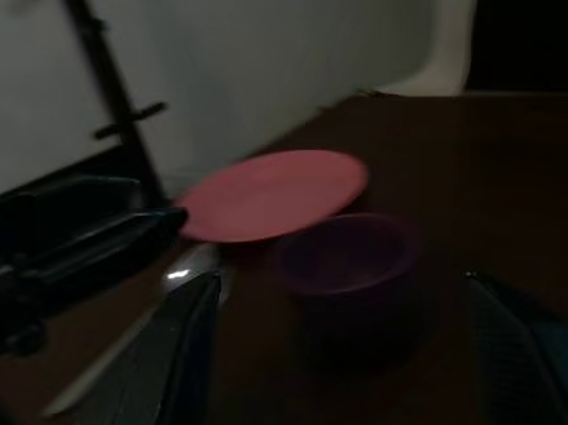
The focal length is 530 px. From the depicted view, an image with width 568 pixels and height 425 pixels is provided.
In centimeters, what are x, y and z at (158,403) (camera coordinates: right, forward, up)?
(-1.7, 6.9, -2.6)

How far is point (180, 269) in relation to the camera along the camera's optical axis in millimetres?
437

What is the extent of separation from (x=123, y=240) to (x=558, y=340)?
17.8cm

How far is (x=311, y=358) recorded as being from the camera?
314mm

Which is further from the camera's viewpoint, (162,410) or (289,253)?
(289,253)

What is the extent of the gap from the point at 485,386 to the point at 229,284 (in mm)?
332

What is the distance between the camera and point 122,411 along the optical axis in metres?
0.068

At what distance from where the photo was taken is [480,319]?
0.100 metres

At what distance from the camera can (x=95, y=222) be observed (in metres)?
0.225

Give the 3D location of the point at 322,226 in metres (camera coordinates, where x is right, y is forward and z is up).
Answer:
(0.027, 0.363, -0.010)

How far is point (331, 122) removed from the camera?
31.31 inches

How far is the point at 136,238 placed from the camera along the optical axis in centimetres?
22.1

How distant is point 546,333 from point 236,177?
59.6 cm

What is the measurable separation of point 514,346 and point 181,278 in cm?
36.5

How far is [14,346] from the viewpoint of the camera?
0.189 m

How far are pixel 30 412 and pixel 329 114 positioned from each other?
2.018ft

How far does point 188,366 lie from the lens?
7.8cm

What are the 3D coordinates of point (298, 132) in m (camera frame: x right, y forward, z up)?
(0.021, 0.787, 0.120)
